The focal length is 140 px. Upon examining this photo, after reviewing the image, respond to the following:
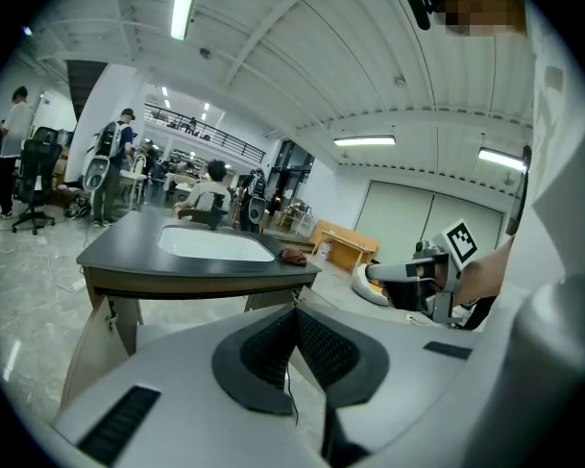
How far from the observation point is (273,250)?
708 millimetres

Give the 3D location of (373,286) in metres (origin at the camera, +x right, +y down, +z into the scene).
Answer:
(1.424, 0.938, 2.297)

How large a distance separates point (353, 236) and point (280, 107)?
3.485 m

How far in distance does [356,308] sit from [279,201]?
206.39 inches

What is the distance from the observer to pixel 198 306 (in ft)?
3.290

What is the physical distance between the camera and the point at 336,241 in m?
3.824

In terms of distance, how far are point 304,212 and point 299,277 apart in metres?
4.041

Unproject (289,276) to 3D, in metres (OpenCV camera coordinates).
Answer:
(-0.011, 0.163, 0.546)

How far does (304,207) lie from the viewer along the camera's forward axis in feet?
15.057

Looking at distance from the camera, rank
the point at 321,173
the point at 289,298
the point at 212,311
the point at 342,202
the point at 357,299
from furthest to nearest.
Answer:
1. the point at 321,173
2. the point at 342,202
3. the point at 357,299
4. the point at 212,311
5. the point at 289,298

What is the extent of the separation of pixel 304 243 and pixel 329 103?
3329 millimetres

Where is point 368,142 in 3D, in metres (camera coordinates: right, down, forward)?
(1.321, -1.592, 2.114)

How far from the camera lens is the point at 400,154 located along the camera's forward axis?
244.6 centimetres

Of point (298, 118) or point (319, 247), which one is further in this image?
point (319, 247)

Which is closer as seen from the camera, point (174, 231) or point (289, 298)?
point (174, 231)

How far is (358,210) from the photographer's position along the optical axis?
12.705 feet

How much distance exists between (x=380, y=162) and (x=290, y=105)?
2.611 metres

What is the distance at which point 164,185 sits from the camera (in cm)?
260.3

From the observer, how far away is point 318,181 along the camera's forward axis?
16.257 ft

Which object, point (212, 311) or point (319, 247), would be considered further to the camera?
point (319, 247)

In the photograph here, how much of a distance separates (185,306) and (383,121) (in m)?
3.417

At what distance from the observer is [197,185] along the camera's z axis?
1.384 m

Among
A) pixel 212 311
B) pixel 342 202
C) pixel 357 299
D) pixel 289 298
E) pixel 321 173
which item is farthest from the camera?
pixel 321 173
